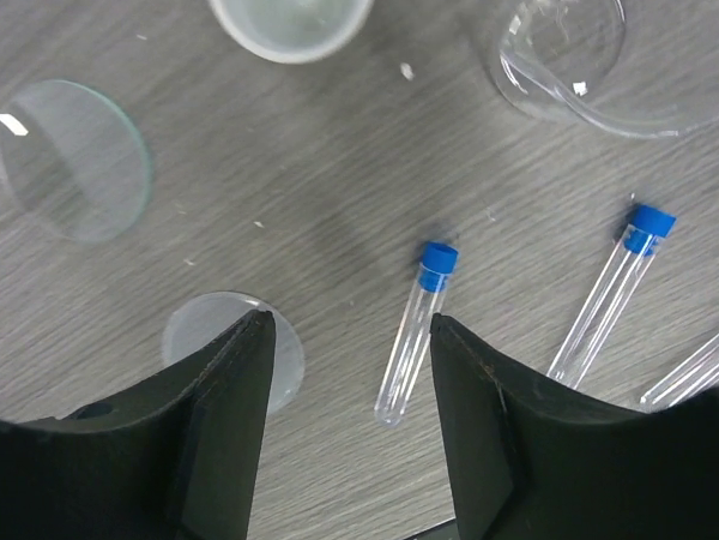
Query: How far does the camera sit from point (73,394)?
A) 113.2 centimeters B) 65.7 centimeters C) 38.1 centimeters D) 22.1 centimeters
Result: D) 22.1 centimeters
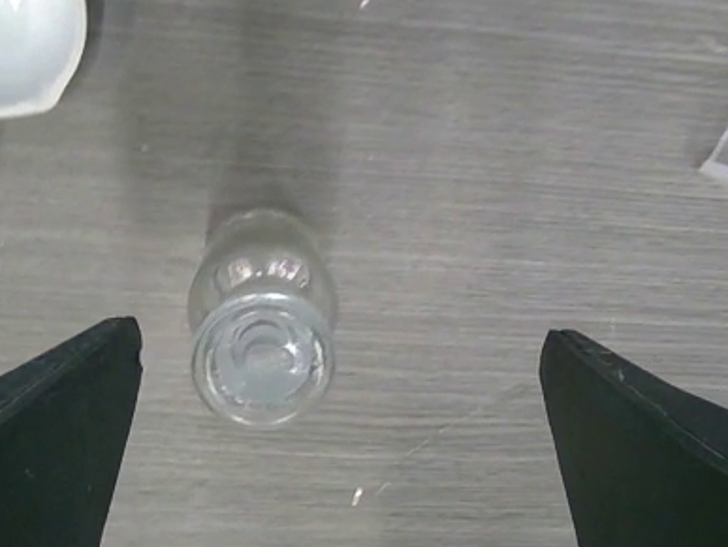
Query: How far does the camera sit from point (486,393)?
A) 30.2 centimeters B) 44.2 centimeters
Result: A) 30.2 centimeters
